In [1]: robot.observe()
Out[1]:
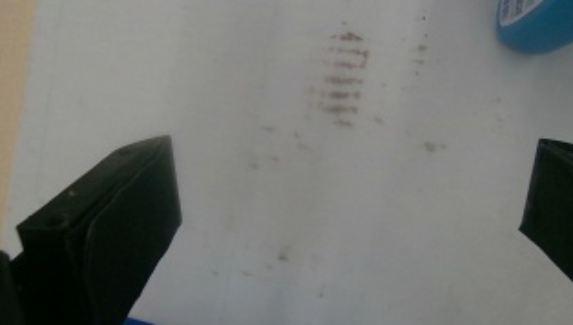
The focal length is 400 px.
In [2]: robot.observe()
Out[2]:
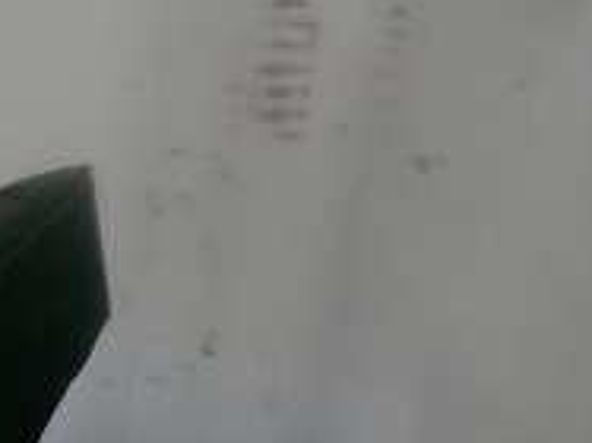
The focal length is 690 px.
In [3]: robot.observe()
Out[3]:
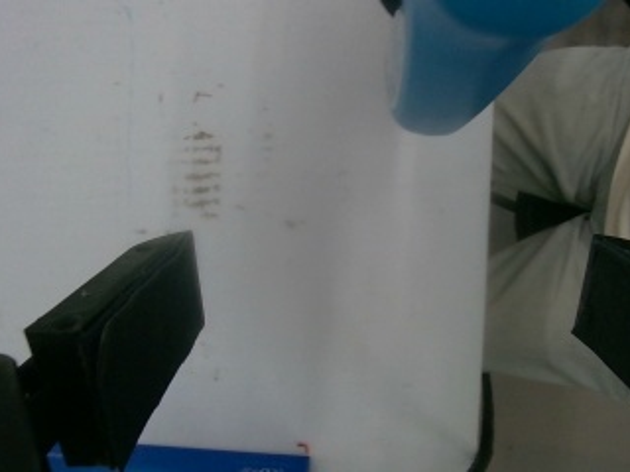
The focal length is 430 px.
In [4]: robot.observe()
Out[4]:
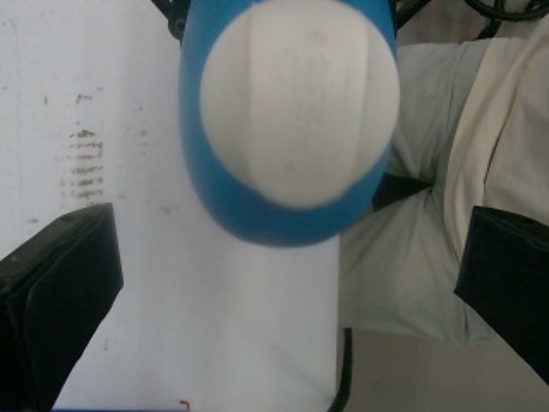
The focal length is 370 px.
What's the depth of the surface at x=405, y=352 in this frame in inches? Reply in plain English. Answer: 41.6 inches.
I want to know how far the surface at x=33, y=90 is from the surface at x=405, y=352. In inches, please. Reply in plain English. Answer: It's about 42.0 inches.
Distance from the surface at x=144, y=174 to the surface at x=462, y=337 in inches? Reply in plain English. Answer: It comes to 18.5 inches.
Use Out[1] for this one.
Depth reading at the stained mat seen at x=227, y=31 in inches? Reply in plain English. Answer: I'd estimate 12.4 inches.
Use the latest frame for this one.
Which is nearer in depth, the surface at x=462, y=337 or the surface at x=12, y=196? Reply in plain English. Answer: It's the surface at x=12, y=196.
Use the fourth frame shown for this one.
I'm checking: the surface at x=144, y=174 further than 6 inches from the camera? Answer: Yes
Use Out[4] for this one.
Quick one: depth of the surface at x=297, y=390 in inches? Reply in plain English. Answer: That's 14.3 inches.
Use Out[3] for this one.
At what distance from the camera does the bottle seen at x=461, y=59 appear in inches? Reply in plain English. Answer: Around 4.3 inches.
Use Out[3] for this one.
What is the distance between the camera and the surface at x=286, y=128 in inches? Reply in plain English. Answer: I'd say 14.1 inches.
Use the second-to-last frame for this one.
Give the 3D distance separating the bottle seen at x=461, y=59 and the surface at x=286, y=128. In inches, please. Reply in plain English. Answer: It comes to 10.2 inches.
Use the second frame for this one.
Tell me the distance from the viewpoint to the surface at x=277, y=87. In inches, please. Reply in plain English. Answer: It's roughly 13.5 inches from the lens.
